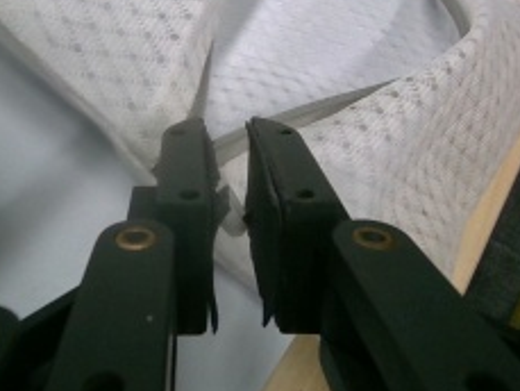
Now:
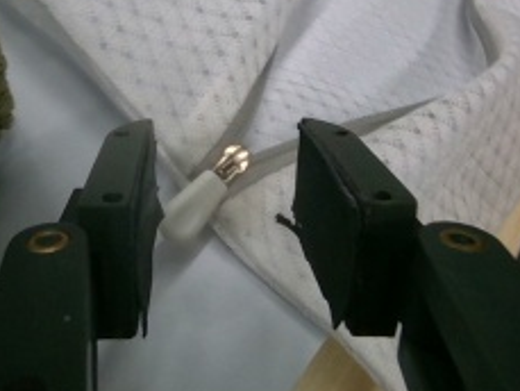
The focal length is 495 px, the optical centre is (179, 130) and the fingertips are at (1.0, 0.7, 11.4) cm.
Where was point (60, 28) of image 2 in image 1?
[1, 27]
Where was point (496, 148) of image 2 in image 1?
[467, 124]
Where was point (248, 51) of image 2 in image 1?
[201, 32]
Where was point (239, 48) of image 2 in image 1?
[193, 31]
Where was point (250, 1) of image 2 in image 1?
out of view
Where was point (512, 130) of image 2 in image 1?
[483, 105]
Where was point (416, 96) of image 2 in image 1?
[383, 76]
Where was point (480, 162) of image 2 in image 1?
[452, 139]
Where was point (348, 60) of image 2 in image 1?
[311, 43]
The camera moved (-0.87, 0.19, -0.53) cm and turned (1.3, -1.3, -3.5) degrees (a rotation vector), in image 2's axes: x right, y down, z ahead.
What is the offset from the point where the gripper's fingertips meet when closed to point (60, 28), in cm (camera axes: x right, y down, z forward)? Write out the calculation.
Same point in image 1: (1, 27)
Lens distortion: small
With the camera's turn undone = (1, 27) rotated by (-1.3, 1.3, 3.5) degrees = (21, 29)
Parallax in x = 21 - 60 = -39 px
Pixels from centre = 21 - 179 = -158 px
Depth = (focal length * move right - pixels from centre * move ahead) / parallax = (495 * (-0.87) - (-158) * (-0.53)) / (-39) = (-430.65 - 83.74) / (-39) = -514.39 / (-39) = 13.2 cm
Right of the camera = (x - centre x) * depth / focal length = (60 - 179) * 13.2 / 495 = -3.2 cm
Down from the camera = (y - centre y) * depth / focal length = (28 - 130) * 13.2 / 495 = -2.7 cm
Offset = (right, down, depth) - fingertips = (-3.2, -2.7, 13.2) - (1.0, 0.7, 11.4) = (-4.2, -3.4, 1.8) cm
Would closing now pinch that exact spot? no
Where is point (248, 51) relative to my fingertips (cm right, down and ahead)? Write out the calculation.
Same point in image 1: (201, 32)
Lens distortion: small
With the camera's turn undone = (201, 32) rotated by (-1.3, 1.3, 3.5) degrees = (218, 45)
Parallax in x = 218 - 248 = -30 px
Pixels from centre = 218 - 179 = 39 px
Depth = (focal length * move right - pixels from centre * move ahead) / parallax = (495 * (-0.87) - 39 * (-0.53)) / (-30) = (-430.65 - (-20.67)) / (-30) = -409.98 / (-30) = 13.7 cm
Right of the camera = (x - centre x) * depth / focal length = (248 - 179) * 13.7 / 495 = 1.9 cm
Down from the camera = (y - centre y) * depth / focal length = (51 - 130) * 13.7 / 495 = -2.2 cm
Offset = (right, down, depth) - fingertips = (1.9, -2.2, 13.7) - (1.0, 0.7, 11.4) = (0.9, -2.9, 2.3) cm
Would closing now pinch that exact spot? no
